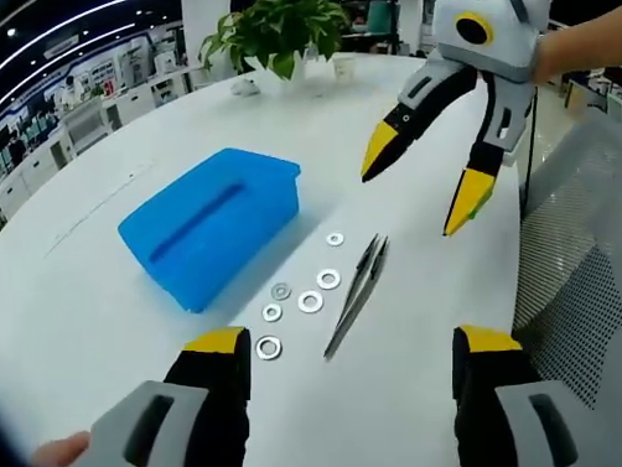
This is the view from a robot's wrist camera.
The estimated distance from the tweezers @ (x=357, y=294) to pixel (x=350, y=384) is 7 cm.
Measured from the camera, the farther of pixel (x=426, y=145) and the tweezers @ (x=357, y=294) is pixel (x=426, y=145).
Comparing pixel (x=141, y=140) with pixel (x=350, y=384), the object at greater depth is pixel (x=141, y=140).
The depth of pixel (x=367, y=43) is 151 cm.
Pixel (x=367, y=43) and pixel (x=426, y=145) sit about 170 cm from each other.
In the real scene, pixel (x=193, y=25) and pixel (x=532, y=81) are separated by 389 cm, point to point.
